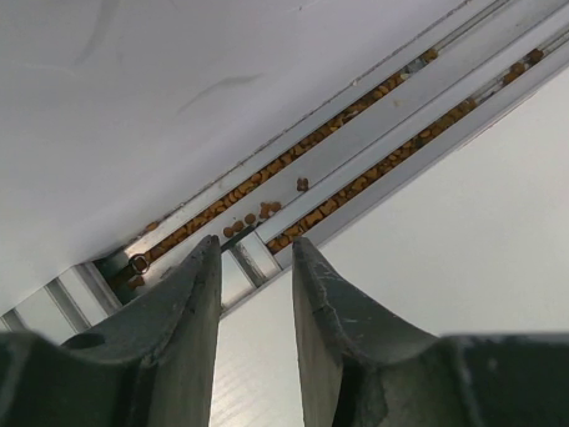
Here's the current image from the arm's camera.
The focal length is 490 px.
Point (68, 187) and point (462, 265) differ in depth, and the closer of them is point (68, 187).
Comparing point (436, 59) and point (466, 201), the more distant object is point (436, 59).
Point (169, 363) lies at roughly 6.5 centimeters from the camera.
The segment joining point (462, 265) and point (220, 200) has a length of 15.1 centimeters.
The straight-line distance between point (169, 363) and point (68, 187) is 11.3 centimeters.
